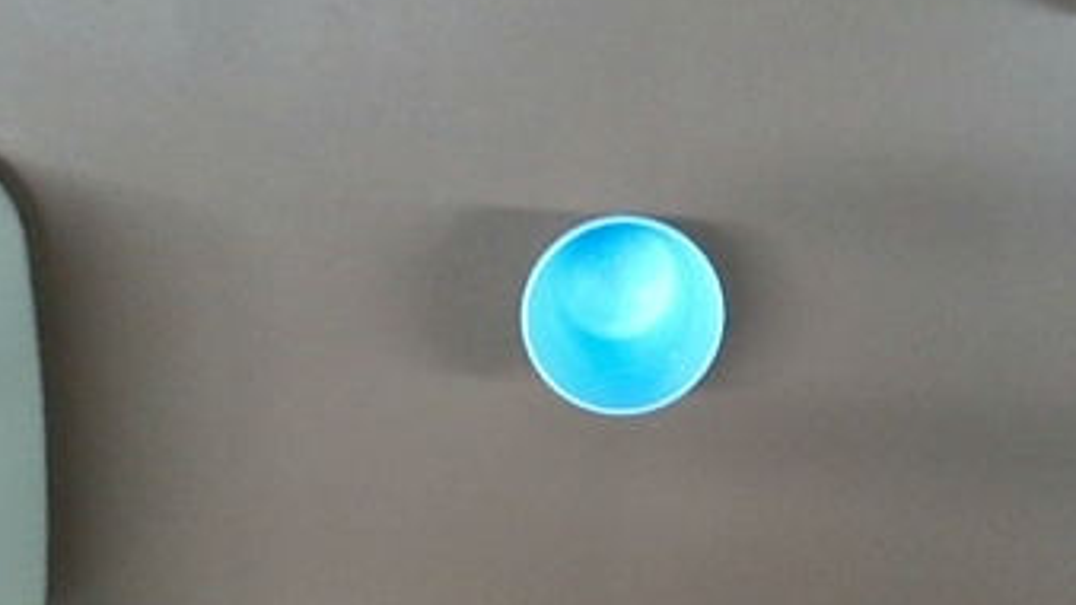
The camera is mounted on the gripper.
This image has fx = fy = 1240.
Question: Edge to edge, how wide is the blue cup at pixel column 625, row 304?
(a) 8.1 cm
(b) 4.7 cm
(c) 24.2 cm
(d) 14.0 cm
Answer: (a) 8.1 cm

